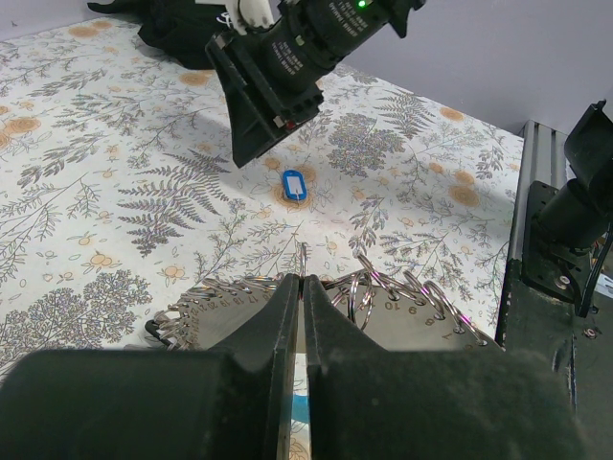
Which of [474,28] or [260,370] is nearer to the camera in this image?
[260,370]

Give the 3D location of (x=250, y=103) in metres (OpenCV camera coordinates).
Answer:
(-0.051, -0.114, 0.324)

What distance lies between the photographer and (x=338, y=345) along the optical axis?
0.081 metres

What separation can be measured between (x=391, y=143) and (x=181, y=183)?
288 mm

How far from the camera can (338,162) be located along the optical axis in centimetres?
46.0

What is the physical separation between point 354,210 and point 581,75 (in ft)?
1.579

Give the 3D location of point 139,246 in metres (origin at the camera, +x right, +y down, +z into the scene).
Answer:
(-0.146, 0.010, 0.319)

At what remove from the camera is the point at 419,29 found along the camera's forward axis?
0.627 metres

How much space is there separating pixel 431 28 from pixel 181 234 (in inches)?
21.65

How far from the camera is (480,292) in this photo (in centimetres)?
35.9

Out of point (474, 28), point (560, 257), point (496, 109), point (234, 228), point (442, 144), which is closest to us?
point (234, 228)

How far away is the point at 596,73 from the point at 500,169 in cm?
24.4

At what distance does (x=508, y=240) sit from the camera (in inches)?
16.61

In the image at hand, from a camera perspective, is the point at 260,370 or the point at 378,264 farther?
the point at 378,264

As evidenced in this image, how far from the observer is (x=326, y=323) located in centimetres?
9.5

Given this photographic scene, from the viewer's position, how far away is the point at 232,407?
0.039 meters

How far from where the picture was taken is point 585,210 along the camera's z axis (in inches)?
14.90
